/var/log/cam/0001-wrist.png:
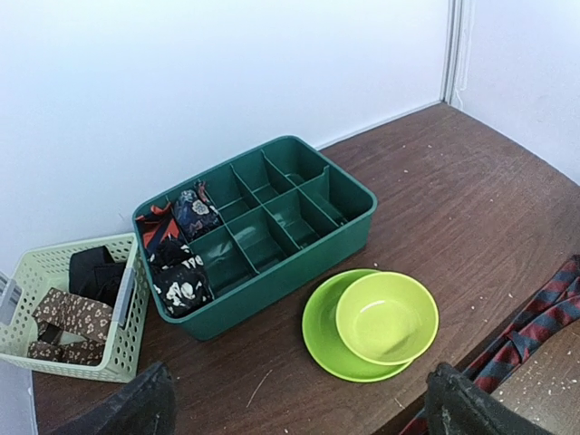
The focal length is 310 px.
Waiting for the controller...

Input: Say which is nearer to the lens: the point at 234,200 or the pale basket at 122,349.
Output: the pale basket at 122,349
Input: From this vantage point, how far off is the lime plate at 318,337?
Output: 34.8 centimeters
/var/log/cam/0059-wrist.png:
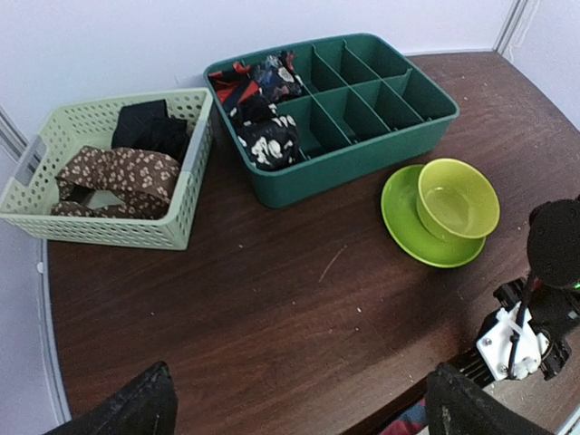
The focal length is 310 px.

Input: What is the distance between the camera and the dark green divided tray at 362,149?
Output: 32.8 centimeters
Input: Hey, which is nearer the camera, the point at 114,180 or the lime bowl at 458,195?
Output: the point at 114,180
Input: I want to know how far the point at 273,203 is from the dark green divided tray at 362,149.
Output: 12.1 centimeters
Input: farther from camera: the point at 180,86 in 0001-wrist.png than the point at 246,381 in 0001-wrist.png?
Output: yes
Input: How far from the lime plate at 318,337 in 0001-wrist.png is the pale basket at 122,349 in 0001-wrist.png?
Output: 24.9 centimeters
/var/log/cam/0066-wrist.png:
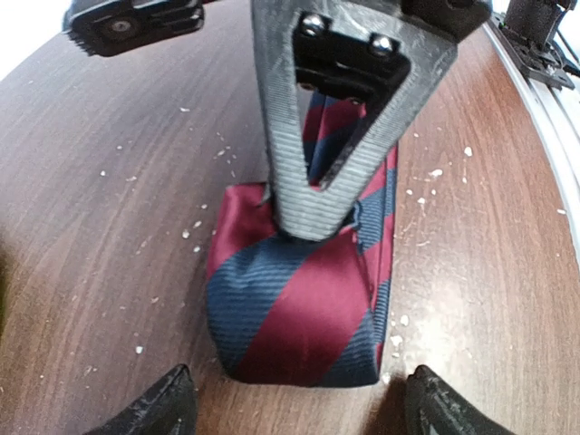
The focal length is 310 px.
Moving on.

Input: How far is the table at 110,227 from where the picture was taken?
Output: 13.5 centimeters
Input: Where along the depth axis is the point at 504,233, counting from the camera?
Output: 12.7 centimeters
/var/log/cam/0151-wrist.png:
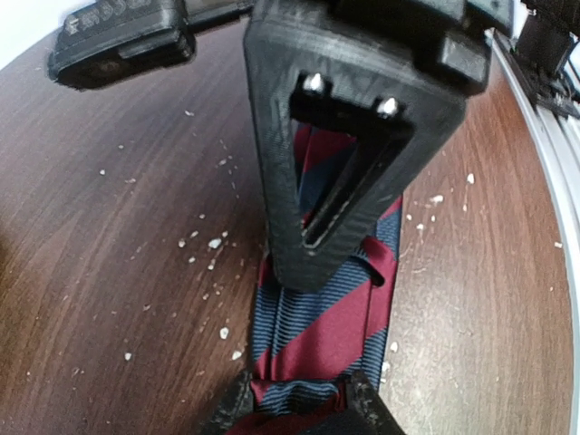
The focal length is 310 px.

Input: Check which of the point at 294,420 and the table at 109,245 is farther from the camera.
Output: the table at 109,245
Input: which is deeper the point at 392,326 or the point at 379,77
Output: the point at 392,326
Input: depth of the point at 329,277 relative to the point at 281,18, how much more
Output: 3.6 centimeters
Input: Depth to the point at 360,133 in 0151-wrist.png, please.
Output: 9.6 centimeters
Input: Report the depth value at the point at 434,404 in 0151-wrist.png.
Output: 9.5 centimeters
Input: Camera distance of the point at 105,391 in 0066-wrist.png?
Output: 9.4 centimeters
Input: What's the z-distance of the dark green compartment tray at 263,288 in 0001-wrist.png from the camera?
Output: 35.1 centimeters
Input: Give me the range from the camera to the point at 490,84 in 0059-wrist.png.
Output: 54.9 centimeters
